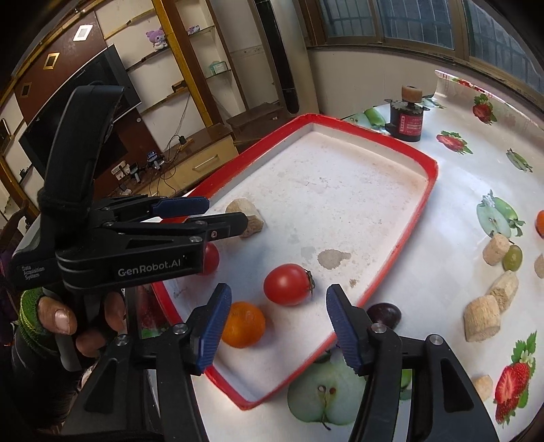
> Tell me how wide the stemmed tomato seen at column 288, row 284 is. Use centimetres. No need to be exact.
4 cm
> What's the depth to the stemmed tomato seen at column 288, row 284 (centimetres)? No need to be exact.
14 cm
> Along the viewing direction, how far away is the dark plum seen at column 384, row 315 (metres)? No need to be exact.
0.12 m
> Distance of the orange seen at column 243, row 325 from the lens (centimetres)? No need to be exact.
13 cm
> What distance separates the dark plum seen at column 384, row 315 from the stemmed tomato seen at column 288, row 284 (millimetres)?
71 mm
